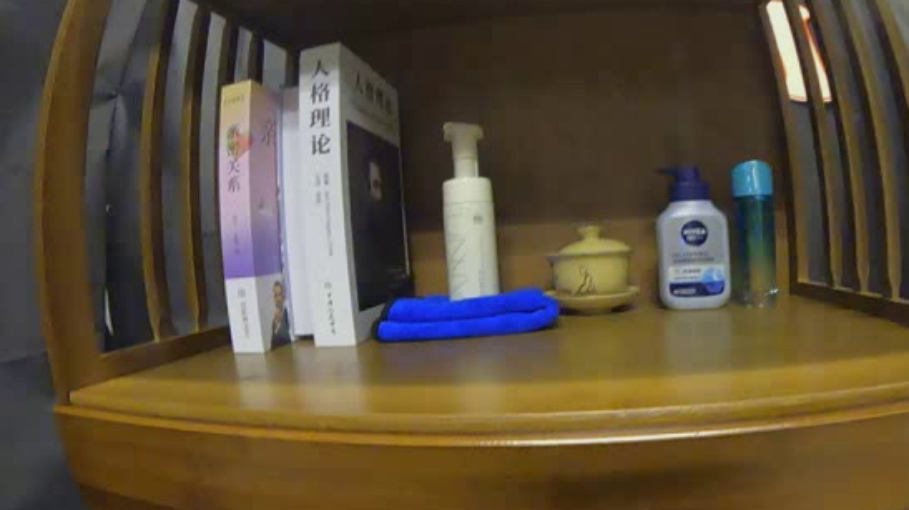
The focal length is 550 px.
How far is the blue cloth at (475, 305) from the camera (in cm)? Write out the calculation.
Actual size ≈ 12.9 cm
Edge pixels: (385, 313), (553, 299)
Size in pixels = √((553 − 385)² + (313 − 299)²) = 169 px
Depth = focal length × actual size / size in pixels = 550 × 12.9 / 169 = 42.0 cm
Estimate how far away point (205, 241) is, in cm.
41.6
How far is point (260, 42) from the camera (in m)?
0.466
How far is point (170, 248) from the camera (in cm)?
38.5
